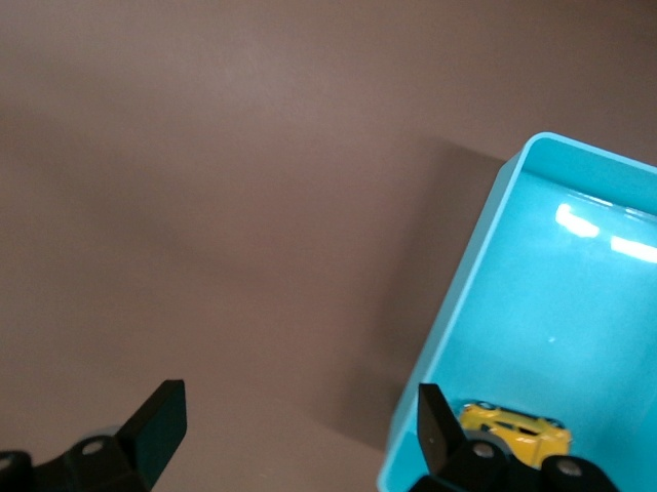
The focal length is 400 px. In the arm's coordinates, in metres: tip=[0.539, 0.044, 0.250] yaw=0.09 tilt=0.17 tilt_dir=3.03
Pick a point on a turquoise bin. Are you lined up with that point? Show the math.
Turquoise bin: at (544, 330)
Spot straight below the gripper: (359, 284)
Gap right in the picture ≈ 0.183 m
Gap up in the picture ≈ -0.045 m
Picture right, in the arm's axes = (cos(yaw), sin(yaw)) = (cos(0.09), sin(0.09)) = (0.996, 0.090)
Picture up, in the arm's axes = (-sin(yaw), cos(yaw)) = (-0.090, 0.996)
Move = gap right * picture right + gap up * picture up = 0.183 * (0.996, 0.090) + (-0.045) * (-0.090, 0.996) = (0.186, -0.028) m
Goal = tip + move = (0.539, 0.044) + (0.186, -0.028) = (0.725, 0.016) m
Length of the move = sqrt(0.186^2 + (-0.028)^2) = 0.188 m
Lined up (within 0.02 m)? 0.188 >= 0.02, so no
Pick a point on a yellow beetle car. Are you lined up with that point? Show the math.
Yellow beetle car: at (535, 438)
Spot straight below the gripper: (359, 284)
Gap right in the picture ≈ 0.166 m
Gap up in the picture ≈ -0.139 m
Picture right, in the arm's axes = (cos(yaw), sin(yaw)) = (cos(0.09), sin(0.09)) = (0.996, 0.090)
Picture up, in the arm's axes = (-sin(yaw), cos(yaw)) = (-0.090, 0.996)
Move = gap right * picture right + gap up * picture up = 0.166 * (0.996, 0.090) + (-0.139) * (-0.090, 0.996) = (0.178, -0.124) m
Goal = tip + move = (0.539, 0.044) + (0.178, -0.124) = (0.717, -0.080) m
Length of the move = sqrt(0.178^2 + (-0.124)^2) = 0.217 m
Lined up (within 0.02 m)? 0.217 >= 0.02, so no
